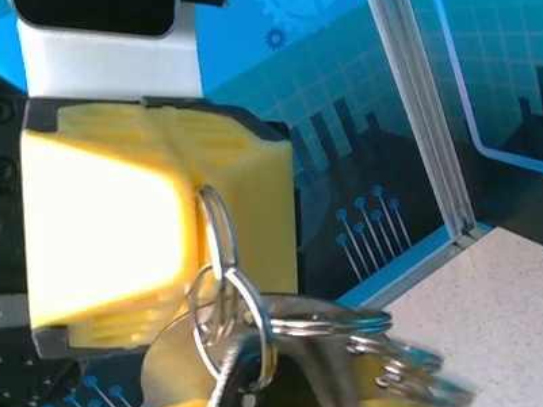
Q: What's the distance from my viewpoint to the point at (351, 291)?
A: 916 millimeters
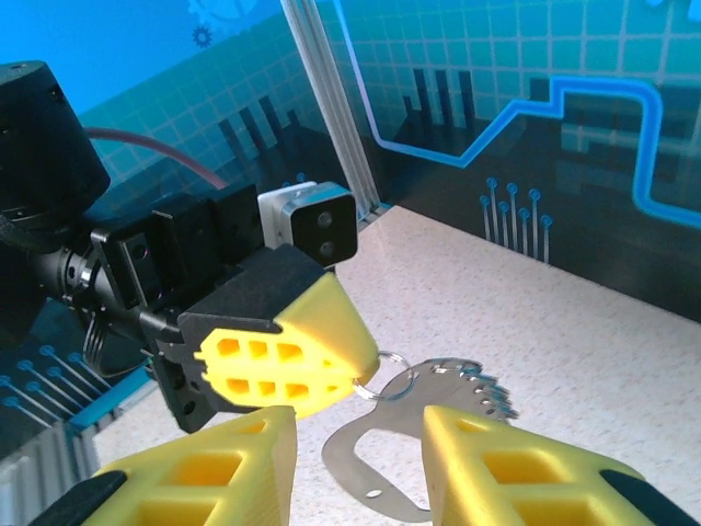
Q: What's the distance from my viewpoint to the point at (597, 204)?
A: 538 millimeters
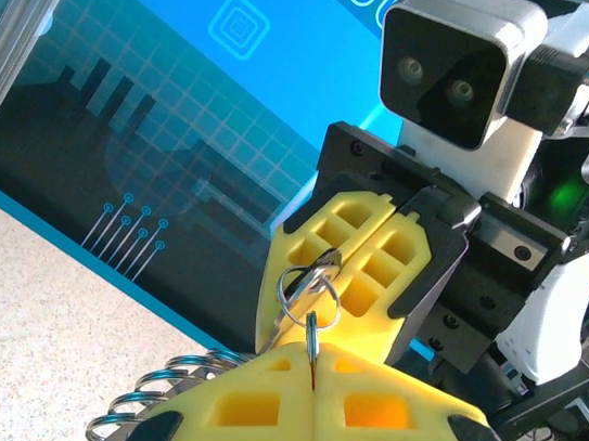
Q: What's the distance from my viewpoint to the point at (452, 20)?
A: 115 millimeters
